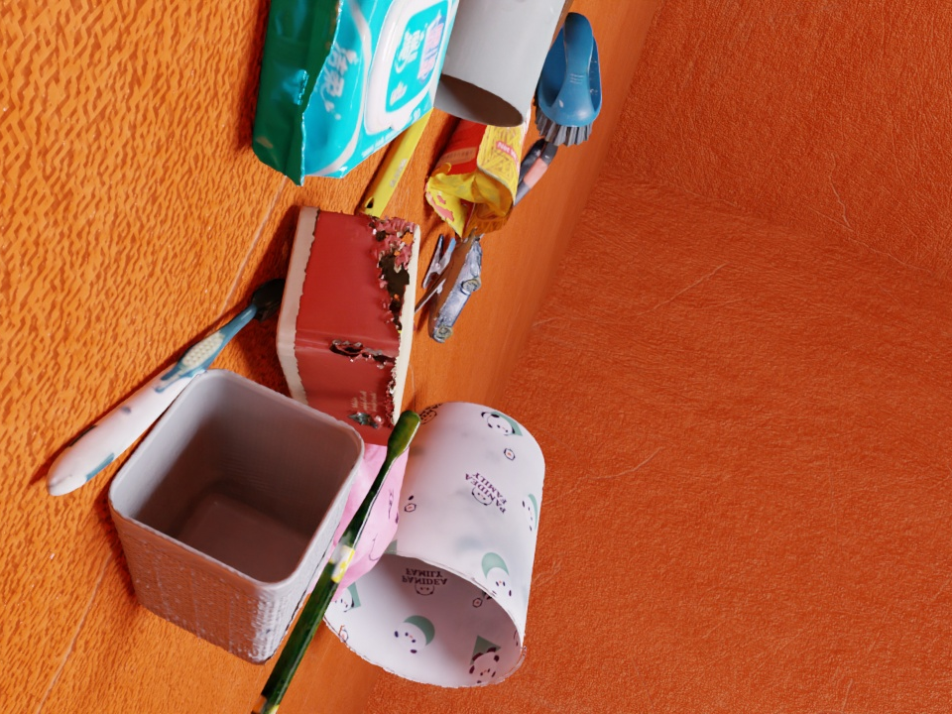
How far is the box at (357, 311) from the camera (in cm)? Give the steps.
Opposite edges: (401, 218), (363, 439)
True size parallel to the image plane ≈ 12.9 cm
Size in pixels = √((401 - 363)² + (439 - 218)²) = 224 px
Focal length ≈ 910 px
Distance = focal length × true size / size in pixels = 910 × 12.9 / 224 = 52.4 cm
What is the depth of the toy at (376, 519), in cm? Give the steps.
Opposite edges: (411, 413), (350, 584)
True size parallel to the image plane ≈ 15.4 cm
Size in pixels = √((411 - 350)² + (584 - 413)²) = 182 px
Distance = focal length × true size / size in pixels = 910 × 15.4 / 182 = 77.0 cm
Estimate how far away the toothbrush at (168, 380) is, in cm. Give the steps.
Opposite edges: (47, 489), (282, 294)
True size parallel to the image plane ≈ 13.6 cm
Size in pixels = √((282 - 47)² + (489 - 294)²) = 305 px
Distance = focal length × true size / size in pixels = 910 × 13.6 / 305 = 40.6 cm
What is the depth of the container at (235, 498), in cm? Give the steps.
Opposite edges: (284, 395), (168, 620)
True size parallel to the image plane ≈ 12.3 cm
Size in pixels = √((284 - 168)² + (620 - 395)²) = 253 px
Distance = focal length × true size / size in pixels = 910 × 12.3 / 253 = 44.2 cm
